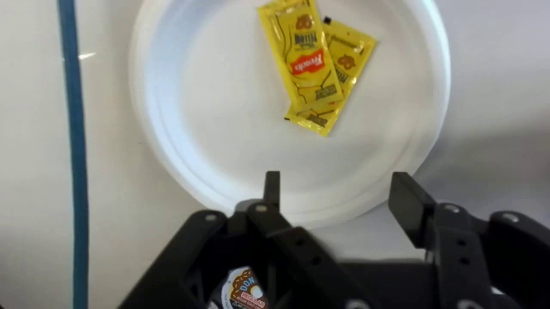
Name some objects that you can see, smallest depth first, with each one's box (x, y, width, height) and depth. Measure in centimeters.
1. yellow mustard packet: [258, 0, 85, 109], 21.4 cm
2. yellow mustard packet: [285, 17, 92, 119], 21.9 cm
3. white plate: [129, 0, 321, 227], 25.2 cm

